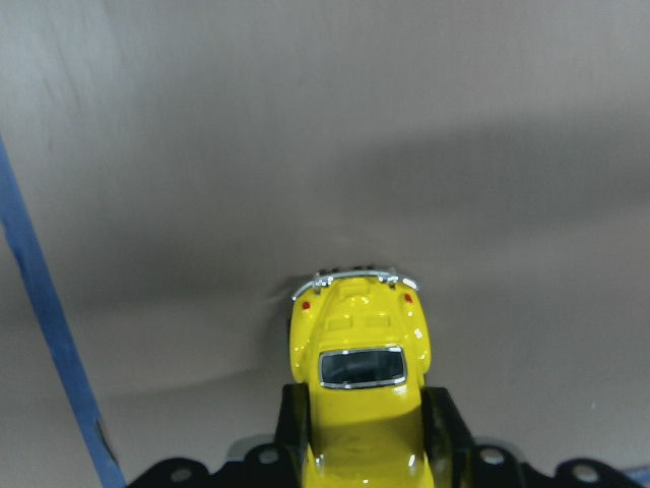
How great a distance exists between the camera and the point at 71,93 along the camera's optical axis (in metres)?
0.149

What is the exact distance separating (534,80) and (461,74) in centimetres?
2.3

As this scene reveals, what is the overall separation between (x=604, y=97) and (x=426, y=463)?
0.127m

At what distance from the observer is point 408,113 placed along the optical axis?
0.151 metres

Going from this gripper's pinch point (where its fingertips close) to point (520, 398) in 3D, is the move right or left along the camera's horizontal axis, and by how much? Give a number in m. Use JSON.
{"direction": "right", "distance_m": 0.062}

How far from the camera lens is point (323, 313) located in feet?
0.495

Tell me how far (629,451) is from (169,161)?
209 mm

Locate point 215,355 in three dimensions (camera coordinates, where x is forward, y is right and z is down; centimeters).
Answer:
(17.6, -4.3, 4.2)

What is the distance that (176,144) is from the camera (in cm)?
15.4

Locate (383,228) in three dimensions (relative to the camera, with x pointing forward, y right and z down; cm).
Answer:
(16.2, 1.9, -0.5)

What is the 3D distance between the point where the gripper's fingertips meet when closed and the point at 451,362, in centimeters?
4.0

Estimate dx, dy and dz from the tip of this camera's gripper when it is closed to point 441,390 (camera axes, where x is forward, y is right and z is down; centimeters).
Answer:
(-0.7, 2.5, -1.0)

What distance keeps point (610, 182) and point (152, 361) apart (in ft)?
0.572

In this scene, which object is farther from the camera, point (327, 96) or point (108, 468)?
point (108, 468)

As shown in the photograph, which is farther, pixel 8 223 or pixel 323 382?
pixel 8 223

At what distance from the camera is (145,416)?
0.601 feet

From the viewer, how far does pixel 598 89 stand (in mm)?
149

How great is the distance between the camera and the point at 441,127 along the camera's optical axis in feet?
0.499

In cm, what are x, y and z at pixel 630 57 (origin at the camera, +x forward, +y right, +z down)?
(14.6, 9.4, -5.8)

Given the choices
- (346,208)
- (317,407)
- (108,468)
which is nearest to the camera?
(317,407)

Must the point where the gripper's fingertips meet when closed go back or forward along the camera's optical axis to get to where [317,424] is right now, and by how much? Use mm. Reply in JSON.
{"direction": "back", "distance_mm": 22}

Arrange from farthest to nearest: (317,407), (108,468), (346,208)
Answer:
(108,468)
(346,208)
(317,407)

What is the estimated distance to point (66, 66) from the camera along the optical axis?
147 millimetres

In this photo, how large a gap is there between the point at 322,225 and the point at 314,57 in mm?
54

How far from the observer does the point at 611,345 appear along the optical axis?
175 mm

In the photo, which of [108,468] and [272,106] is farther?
[108,468]
